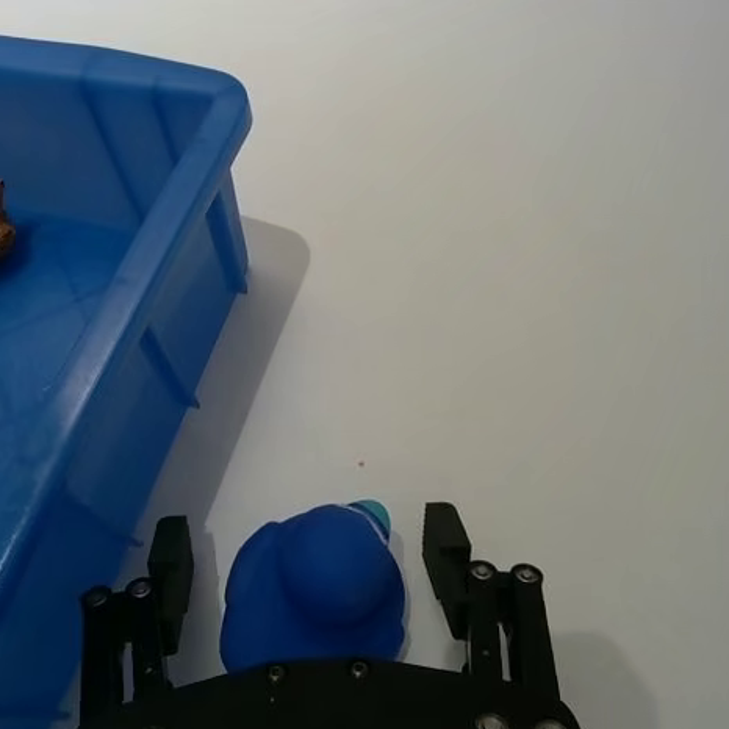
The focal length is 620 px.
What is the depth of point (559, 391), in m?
0.197
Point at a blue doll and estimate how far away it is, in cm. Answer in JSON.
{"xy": [313, 592], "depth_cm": 13.8}
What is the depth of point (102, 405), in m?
0.135
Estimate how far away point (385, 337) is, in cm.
21.1
